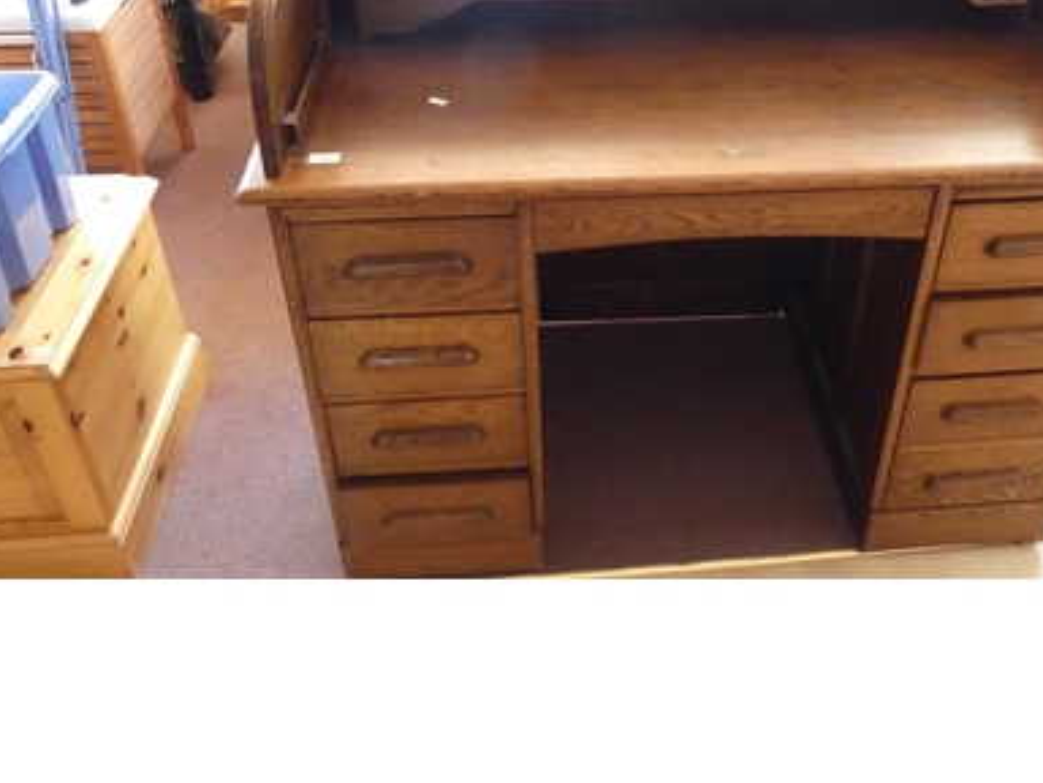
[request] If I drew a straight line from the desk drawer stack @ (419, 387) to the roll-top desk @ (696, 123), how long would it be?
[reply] Just about 0.59 m.
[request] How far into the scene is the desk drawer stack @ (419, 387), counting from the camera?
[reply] About 2.03 m.
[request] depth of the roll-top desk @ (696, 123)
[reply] About 1.96 m from the camera.
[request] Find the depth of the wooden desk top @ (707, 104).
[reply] It's 2.01 m away.
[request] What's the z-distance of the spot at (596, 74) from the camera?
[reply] Its depth is about 2.08 m.
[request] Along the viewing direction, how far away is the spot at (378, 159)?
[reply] Its depth is about 1.86 m.
